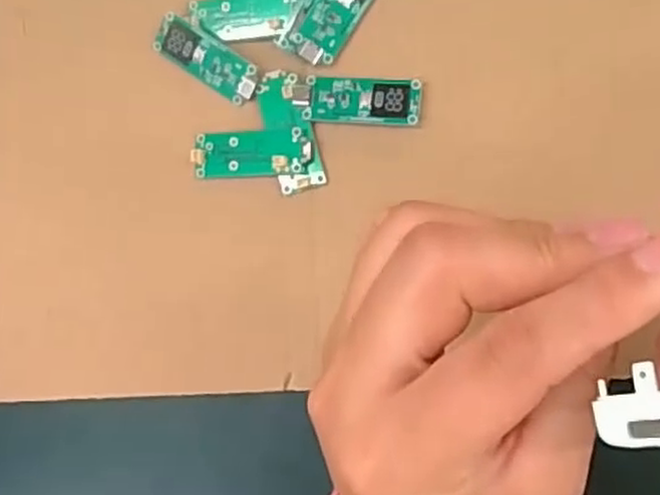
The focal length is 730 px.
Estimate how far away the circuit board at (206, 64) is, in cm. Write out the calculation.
Edges: (159, 28), (256, 91)
True size ≈ 4.9 cm
Size in pixels = √((256 − 159)² + (91 − 28)²) = 116 px
Distance = focal length × true size ÷ size in pixels = 730 × 4.9 ÷ 116 = 30.8 cm
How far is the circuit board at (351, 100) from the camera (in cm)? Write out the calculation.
Edges: (283, 92), (422, 97)
True size ≈ 5.6 cm
Size in pixels = √((422 − 283)² + (97 − 92)²) = 139 px
Distance = focal length × true size ÷ size in pixels = 730 × 5.6 ÷ 139 = 29.4 cm
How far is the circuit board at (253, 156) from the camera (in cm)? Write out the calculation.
Edges: (192, 158), (315, 149)
True size ≈ 5.1 cm
Size in pixels = √((315 − 192)² + (158 − 149)²) = 123 px
Distance = focal length × true size ÷ size in pixels = 730 × 5.1 ÷ 123 = 30.3 cm
